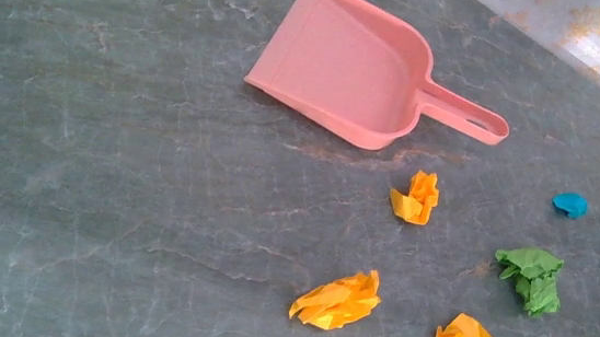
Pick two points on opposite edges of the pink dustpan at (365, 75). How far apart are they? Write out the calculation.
True span ≈ 20.1 cm
Opposite edges: (280, 25), (473, 138)
Span in the image = √((473 − 280)² + (138 − 25)²) = 224 px
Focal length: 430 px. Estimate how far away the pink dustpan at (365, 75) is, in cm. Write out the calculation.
Distance = focal length × true span / span in the image = 430 × 20.1 / 224 = 38.6 cm
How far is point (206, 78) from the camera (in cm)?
29.5
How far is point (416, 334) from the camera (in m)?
0.299
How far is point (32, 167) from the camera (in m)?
0.225
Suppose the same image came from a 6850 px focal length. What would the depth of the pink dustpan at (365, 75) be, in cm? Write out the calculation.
Distance = focal length × true span / span in the image = 6850 × 20.1 / 224 = 614.7 cm
